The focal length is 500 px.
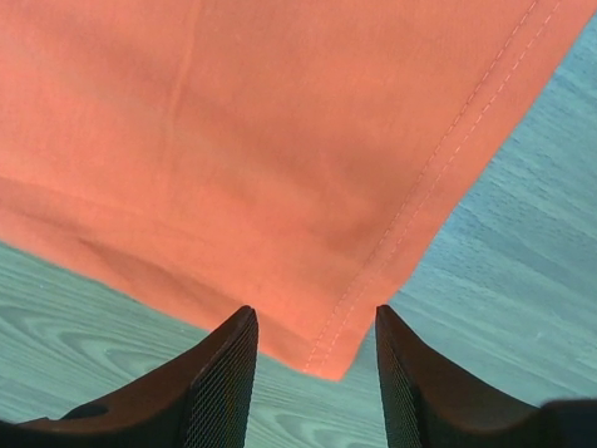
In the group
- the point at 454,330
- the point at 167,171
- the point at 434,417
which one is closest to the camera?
the point at 434,417

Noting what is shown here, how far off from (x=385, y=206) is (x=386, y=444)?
0.453 ft

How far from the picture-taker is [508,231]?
0.180m

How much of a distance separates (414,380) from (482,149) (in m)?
0.105

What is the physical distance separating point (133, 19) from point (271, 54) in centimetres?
4.3

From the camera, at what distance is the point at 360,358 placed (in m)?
0.218

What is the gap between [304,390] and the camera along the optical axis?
0.761ft

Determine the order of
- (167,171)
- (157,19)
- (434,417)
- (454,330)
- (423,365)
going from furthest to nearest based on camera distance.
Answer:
(454,330) > (167,171) > (157,19) > (423,365) > (434,417)

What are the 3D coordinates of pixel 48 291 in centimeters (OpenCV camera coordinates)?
(-10.6, 2.9, 21.5)

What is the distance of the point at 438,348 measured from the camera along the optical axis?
0.211 metres

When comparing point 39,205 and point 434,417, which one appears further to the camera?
point 39,205

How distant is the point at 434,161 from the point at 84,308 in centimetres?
15.8

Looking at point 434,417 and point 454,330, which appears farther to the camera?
point 454,330

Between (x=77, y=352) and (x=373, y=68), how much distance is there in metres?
0.181

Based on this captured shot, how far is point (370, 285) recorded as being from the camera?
0.651 feet

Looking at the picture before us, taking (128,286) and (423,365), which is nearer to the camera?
(423,365)

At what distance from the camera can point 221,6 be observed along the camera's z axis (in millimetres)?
153

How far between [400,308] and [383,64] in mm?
98

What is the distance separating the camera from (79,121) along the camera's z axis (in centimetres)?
17.6

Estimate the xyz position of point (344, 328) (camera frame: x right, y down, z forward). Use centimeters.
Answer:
(2.0, 4.5, 21.0)

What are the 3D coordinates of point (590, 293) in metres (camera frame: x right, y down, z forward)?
(0.118, 0.028, 0.190)

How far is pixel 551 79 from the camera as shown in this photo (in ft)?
0.502

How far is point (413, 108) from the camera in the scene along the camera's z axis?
16.2 centimetres
